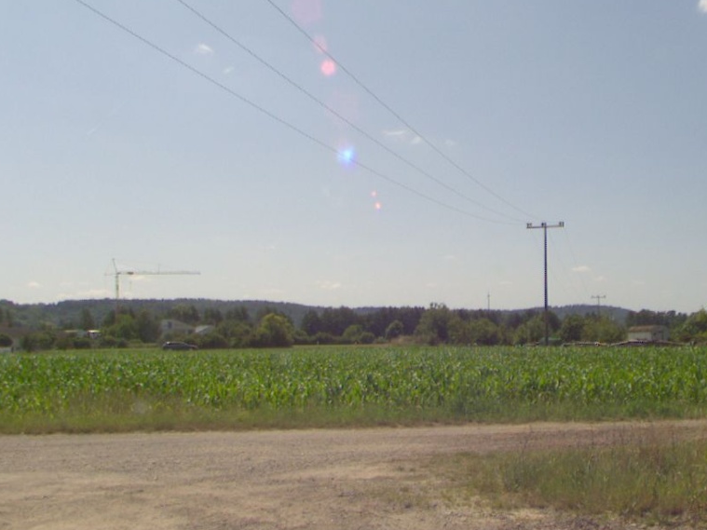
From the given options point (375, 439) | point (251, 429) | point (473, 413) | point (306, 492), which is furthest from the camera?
point (473, 413)

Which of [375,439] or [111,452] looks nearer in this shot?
[111,452]

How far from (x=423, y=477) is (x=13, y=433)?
25.8 feet

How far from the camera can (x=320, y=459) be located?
11.7m

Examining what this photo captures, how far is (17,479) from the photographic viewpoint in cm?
1034

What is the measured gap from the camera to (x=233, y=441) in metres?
13.5

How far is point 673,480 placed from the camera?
8.28 meters

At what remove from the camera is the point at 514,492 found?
871 cm

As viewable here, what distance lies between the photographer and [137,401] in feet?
58.9

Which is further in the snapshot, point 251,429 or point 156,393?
point 156,393

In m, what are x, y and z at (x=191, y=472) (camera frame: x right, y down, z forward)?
(-1.88, 2.34, 10.69)

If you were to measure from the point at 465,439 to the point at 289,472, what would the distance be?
3.66 metres

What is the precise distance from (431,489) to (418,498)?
26.9 inches

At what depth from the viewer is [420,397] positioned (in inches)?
700

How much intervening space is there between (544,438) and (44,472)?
273 inches

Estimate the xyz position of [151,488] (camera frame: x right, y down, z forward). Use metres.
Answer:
(-2.07, 2.24, 9.48)

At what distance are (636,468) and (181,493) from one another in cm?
449

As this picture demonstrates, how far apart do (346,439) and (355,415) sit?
1.88 m

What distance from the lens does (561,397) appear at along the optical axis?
56.3ft

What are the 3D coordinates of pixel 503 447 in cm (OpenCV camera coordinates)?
(211, 247, 1256)

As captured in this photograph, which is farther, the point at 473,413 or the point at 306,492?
the point at 473,413

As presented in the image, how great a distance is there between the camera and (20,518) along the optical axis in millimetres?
8014

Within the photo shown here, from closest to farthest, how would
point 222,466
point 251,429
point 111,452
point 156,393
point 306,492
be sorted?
point 306,492, point 222,466, point 111,452, point 251,429, point 156,393
